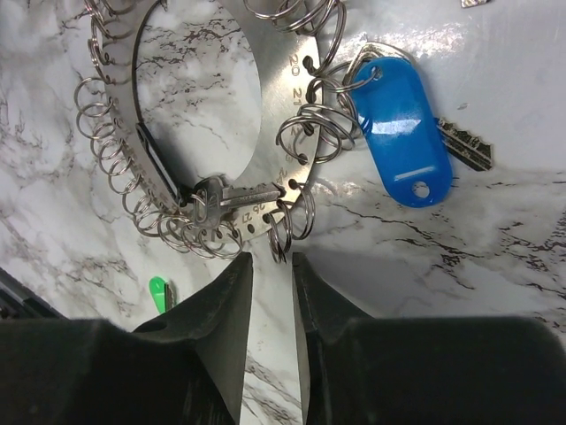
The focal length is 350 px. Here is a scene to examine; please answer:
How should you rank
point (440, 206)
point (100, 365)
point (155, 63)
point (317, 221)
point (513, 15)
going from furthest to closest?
1. point (155, 63)
2. point (317, 221)
3. point (440, 206)
4. point (513, 15)
5. point (100, 365)

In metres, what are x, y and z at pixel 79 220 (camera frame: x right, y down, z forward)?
(-0.165, 0.005, 0.276)

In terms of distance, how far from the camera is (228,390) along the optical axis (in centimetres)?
9.0

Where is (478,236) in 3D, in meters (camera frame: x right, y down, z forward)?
(0.061, 0.007, 0.108)

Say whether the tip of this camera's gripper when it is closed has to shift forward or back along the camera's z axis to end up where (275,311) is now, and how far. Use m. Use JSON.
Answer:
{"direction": "forward", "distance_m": 0.025}

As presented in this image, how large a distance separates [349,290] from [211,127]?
0.313 feet

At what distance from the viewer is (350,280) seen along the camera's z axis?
0.142 metres

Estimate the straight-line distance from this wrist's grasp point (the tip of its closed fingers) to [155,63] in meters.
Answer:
0.111

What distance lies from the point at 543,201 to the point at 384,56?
0.204ft

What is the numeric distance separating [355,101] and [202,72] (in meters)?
0.076

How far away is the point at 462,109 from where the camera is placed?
10.0 cm

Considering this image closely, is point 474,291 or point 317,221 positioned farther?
point 317,221

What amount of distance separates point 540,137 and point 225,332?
0.097 meters

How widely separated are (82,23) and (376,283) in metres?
0.209

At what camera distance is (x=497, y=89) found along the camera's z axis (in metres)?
0.094

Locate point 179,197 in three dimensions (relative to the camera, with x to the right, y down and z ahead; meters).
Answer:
(-0.054, -0.008, 0.177)

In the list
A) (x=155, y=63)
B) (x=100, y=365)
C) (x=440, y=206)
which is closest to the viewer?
(x=100, y=365)

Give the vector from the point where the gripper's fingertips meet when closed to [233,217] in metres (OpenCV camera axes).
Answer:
(-0.019, -0.018, 0.018)

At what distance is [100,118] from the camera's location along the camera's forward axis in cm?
21.2

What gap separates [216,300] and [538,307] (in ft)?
0.316

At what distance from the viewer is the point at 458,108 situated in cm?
10.1

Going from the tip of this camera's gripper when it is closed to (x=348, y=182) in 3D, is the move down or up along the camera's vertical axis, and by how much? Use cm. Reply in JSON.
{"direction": "up", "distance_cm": 3.1}

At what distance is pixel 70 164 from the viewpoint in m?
0.254

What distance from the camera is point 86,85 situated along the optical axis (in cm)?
21.0

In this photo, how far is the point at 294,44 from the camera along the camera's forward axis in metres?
0.121

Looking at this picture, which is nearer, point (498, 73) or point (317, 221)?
point (498, 73)

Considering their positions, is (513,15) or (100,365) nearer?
(100,365)
